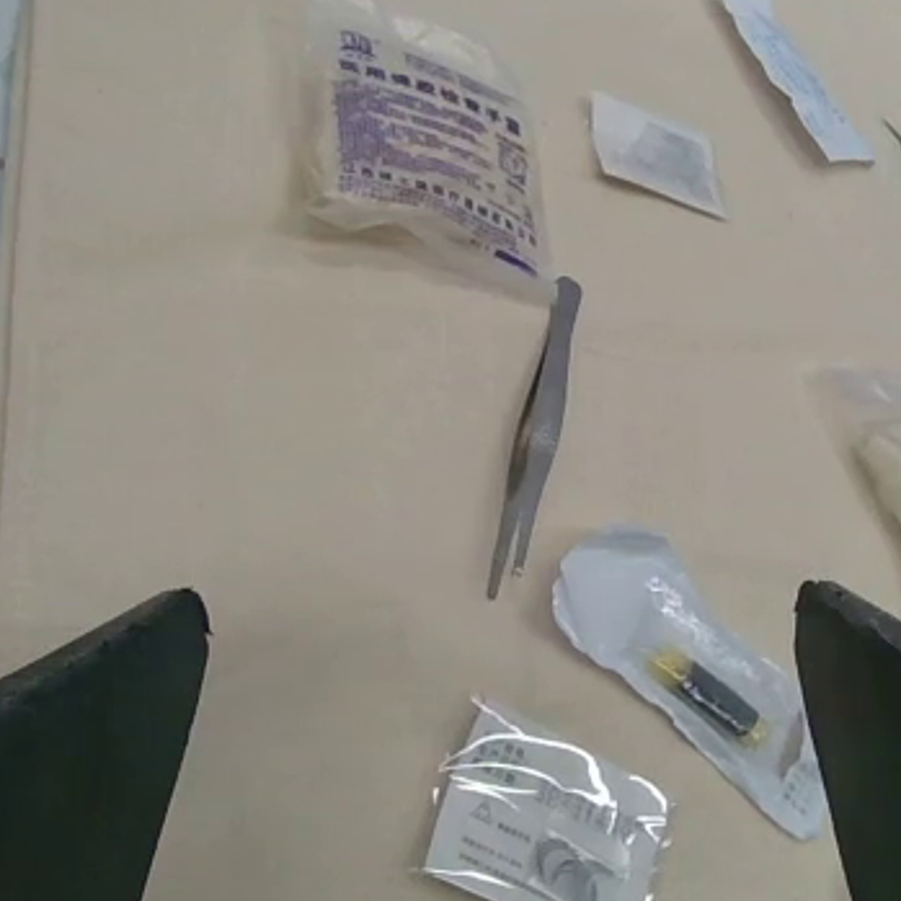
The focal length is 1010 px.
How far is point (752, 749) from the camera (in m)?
0.309
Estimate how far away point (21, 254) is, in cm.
27.9
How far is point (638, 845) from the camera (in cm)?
27.7
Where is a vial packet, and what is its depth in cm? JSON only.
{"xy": [548, 832], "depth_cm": 26.6}
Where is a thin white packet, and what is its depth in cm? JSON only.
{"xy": [646, 148], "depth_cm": 43.2}
